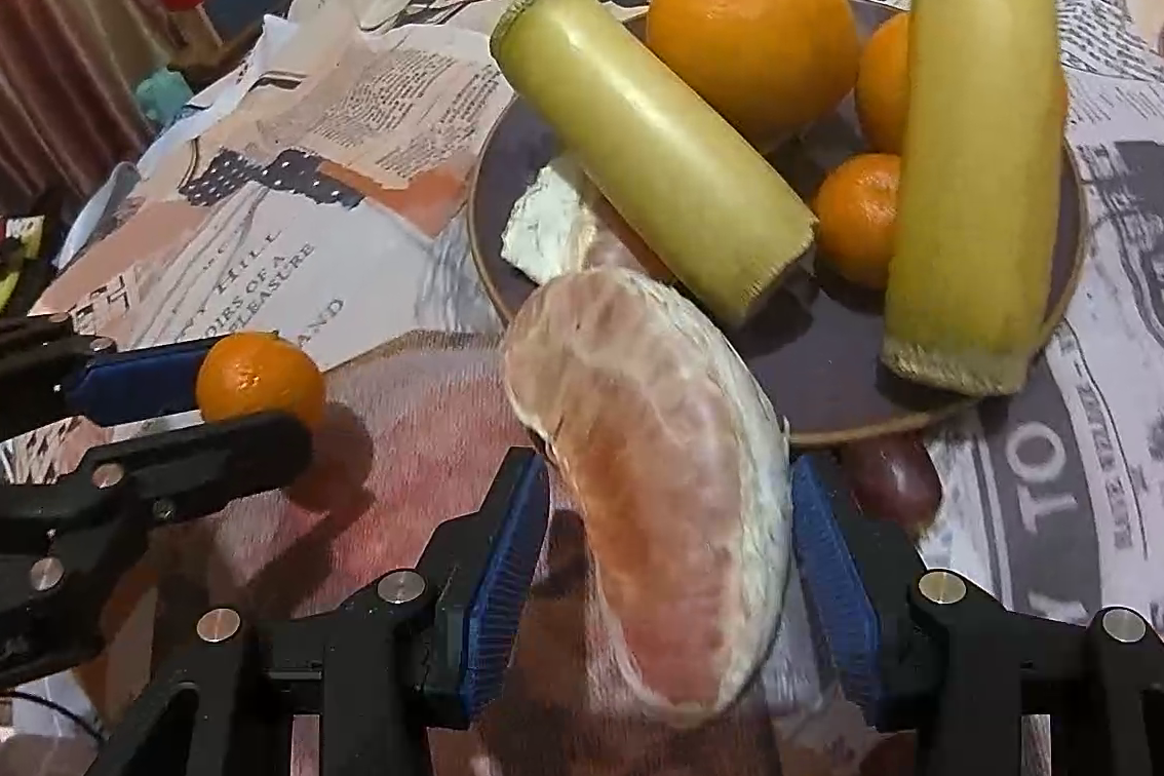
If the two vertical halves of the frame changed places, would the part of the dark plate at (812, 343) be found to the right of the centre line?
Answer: no
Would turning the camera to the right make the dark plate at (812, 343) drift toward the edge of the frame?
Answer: no
